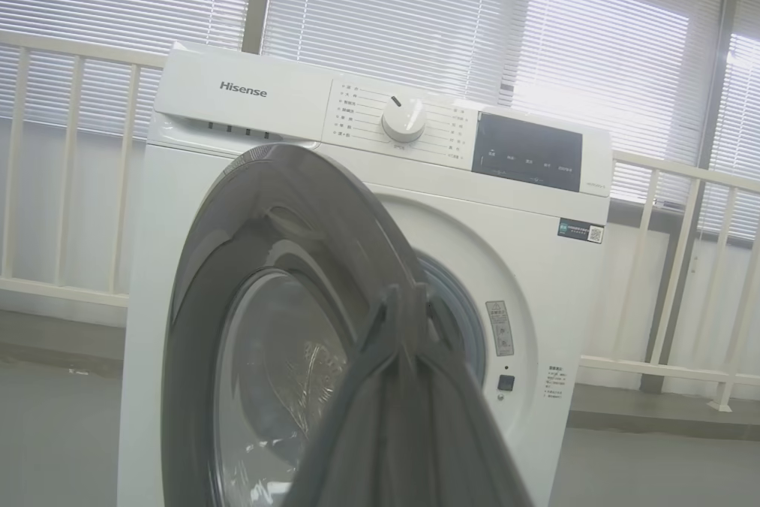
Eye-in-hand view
[request] What's the minimum gripper opening that fits around the control dial, in cm? Tell me briefly.
[reply] 5.2 centimeters
[request] I want to know how far the control dial is from the camera. Measure in cm. Tell me briefly.
[reply] Maybe 45.0 centimeters.
